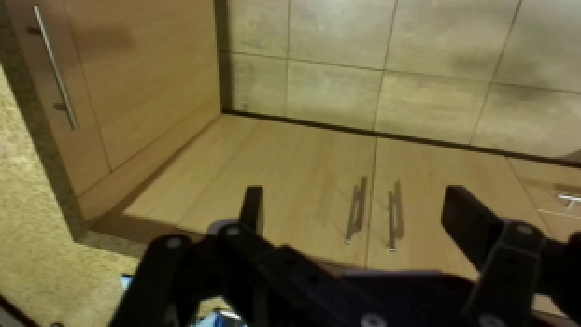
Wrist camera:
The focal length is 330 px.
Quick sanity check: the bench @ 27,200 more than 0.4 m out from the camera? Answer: yes
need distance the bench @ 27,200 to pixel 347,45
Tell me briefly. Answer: Approximately 0.975 m.
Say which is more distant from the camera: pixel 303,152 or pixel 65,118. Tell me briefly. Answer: Pixel 303,152 is the more distant one.
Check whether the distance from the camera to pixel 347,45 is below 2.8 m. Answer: yes
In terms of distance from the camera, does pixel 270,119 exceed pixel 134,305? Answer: yes
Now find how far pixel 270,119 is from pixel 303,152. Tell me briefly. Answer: I get 0.349 m.
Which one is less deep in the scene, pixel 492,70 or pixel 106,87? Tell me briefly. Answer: It looks like pixel 106,87 is nearer.
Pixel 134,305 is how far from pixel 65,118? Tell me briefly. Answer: Around 0.668 m, point to point.
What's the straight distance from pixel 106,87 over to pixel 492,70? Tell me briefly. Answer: My estimate is 1.102 m.
